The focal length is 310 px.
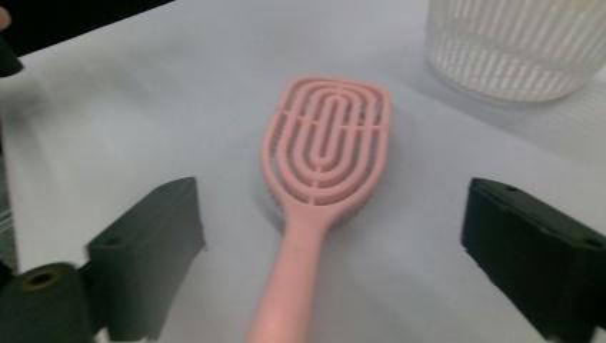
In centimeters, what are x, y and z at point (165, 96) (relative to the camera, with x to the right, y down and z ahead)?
(-13.1, -7.1, 29.5)

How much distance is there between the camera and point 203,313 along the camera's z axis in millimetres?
166

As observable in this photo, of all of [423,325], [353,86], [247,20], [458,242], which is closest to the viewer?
[423,325]

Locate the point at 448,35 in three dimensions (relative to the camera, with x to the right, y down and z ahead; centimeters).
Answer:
(11.1, -10.4, 23.6)

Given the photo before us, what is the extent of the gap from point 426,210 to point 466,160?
0.049 meters

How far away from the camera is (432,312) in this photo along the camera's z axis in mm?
152

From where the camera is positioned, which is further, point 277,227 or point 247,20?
point 247,20

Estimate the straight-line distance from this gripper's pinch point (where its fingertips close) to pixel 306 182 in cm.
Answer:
6.7

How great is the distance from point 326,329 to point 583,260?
4.77 inches

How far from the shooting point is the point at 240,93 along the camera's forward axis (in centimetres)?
28.4

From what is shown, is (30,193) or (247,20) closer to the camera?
(30,193)

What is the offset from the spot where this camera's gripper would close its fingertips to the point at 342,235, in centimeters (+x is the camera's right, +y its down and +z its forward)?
(1.5, 3.1, 7.2)

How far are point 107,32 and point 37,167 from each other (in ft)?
0.765

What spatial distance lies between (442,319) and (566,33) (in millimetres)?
180

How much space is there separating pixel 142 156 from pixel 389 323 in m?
0.215

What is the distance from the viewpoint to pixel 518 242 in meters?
0.071

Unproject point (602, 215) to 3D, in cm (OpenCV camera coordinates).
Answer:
(16.5, 2.4, 17.0)

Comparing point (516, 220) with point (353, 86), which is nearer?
point (516, 220)

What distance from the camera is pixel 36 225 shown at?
8.64 inches

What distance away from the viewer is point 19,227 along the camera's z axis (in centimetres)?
22.0

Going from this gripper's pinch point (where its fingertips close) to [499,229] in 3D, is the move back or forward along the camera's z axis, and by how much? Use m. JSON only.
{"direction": "back", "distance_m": 0.037}

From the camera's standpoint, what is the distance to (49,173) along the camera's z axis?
9.87 inches

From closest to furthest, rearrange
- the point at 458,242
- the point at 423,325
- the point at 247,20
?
the point at 423,325, the point at 458,242, the point at 247,20

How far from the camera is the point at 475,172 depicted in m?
0.198

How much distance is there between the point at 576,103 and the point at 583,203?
0.091 metres

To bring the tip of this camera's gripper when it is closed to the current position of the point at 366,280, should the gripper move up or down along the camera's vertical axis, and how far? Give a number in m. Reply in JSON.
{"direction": "down", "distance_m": 0.052}

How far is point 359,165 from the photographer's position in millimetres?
176
